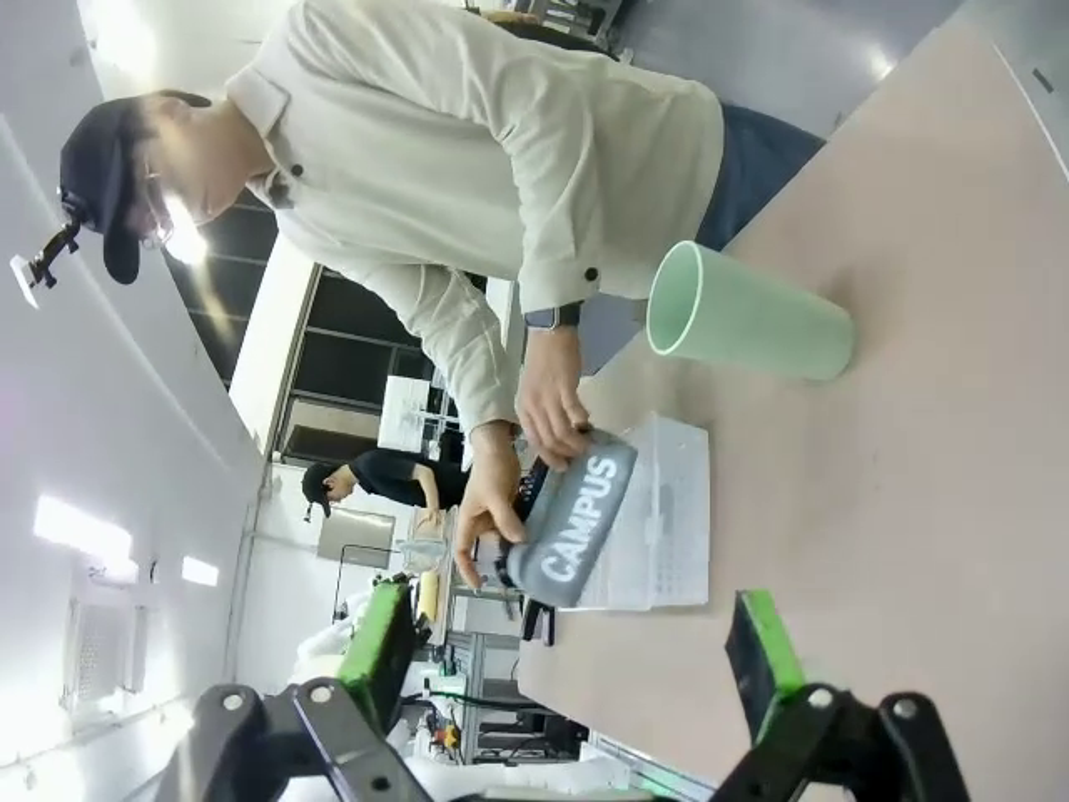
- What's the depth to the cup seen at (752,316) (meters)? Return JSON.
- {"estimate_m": 0.414}
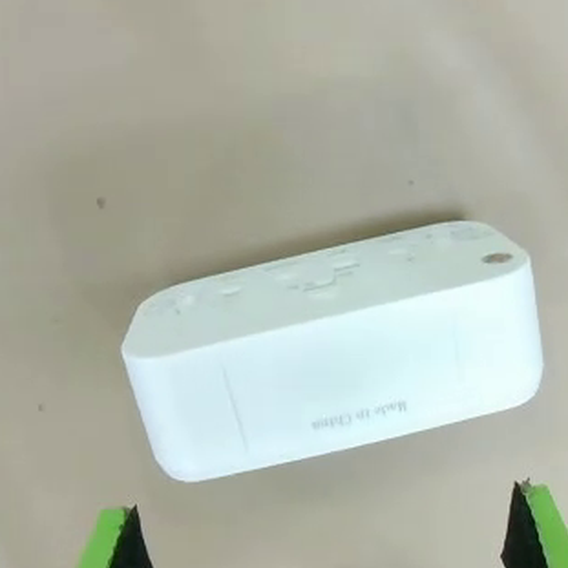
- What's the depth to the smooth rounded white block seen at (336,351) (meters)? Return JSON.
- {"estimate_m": 0.196}
